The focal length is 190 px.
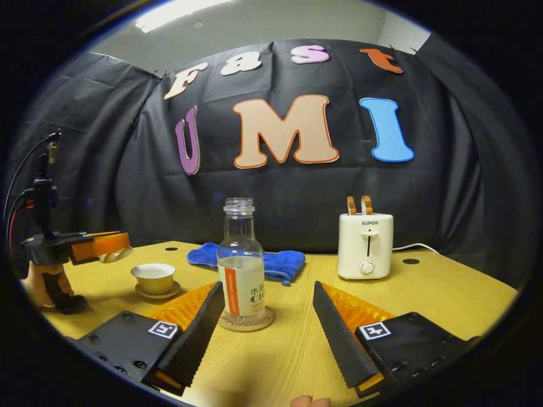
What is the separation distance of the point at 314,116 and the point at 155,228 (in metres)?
0.893

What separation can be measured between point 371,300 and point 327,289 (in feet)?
0.805

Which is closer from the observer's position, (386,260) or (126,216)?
(386,260)

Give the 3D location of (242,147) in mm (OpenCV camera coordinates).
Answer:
(-112, -252, 671)

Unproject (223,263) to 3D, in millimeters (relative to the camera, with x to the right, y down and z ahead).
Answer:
(-61, 86, 210)

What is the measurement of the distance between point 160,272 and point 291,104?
755 millimetres

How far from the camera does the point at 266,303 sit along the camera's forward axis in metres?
0.294

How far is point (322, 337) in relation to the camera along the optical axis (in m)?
0.178

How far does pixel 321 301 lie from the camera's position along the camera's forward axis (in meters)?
0.115

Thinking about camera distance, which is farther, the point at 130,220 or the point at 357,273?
the point at 130,220

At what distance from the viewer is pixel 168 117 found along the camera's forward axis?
771mm

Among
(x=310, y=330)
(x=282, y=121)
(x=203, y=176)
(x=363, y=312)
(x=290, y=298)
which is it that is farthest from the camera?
(x=203, y=176)

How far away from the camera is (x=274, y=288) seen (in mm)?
363

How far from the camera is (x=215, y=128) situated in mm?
701

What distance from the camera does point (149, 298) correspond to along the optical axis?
0.244 m

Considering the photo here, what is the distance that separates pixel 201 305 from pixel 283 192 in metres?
0.570

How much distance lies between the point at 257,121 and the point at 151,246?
2.487ft

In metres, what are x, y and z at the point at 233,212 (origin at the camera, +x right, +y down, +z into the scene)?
(-0.048, 0.013, 0.221)

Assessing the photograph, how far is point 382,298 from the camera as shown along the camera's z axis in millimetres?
258

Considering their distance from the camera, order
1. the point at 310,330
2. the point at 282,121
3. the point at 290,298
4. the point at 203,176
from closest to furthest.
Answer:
the point at 310,330, the point at 290,298, the point at 282,121, the point at 203,176

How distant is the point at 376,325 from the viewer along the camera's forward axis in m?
0.060

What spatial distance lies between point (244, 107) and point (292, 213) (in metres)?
0.546
